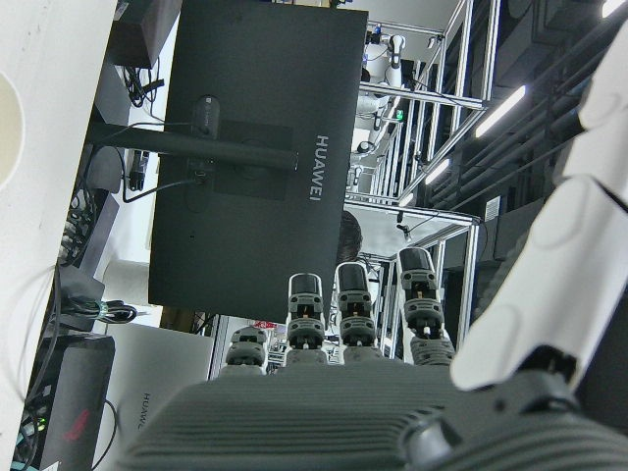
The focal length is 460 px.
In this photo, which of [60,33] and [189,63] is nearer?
[60,33]

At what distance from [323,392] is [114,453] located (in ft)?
2.982

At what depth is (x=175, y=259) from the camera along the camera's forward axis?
768 millimetres

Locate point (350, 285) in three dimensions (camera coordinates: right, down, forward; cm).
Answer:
(1.9, 2.4, 23.7)

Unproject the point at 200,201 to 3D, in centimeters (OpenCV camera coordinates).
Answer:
(-19.0, -6.2, 75.6)

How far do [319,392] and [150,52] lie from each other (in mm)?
750

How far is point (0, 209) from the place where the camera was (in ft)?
1.425

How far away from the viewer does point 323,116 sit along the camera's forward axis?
29.06 inches

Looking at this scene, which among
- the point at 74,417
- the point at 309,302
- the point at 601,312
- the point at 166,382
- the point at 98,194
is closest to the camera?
the point at 601,312

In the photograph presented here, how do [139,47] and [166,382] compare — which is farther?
[166,382]

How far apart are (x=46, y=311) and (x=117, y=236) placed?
1.032 ft

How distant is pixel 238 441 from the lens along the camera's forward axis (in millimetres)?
84

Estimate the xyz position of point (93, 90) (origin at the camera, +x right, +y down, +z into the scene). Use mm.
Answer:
(-275, -184, 563)

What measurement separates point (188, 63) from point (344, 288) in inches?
25.62

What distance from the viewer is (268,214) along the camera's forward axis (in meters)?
0.747

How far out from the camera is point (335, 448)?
7.9cm

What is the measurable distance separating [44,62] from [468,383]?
0.534m

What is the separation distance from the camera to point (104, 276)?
83.5cm

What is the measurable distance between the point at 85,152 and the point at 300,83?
13.62 inches

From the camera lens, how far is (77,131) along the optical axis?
541 millimetres

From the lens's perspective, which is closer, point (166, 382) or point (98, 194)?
point (98, 194)

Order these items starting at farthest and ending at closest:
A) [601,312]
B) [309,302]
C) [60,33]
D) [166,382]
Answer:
1. [166,382]
2. [60,33]
3. [309,302]
4. [601,312]

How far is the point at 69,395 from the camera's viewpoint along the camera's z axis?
0.663m
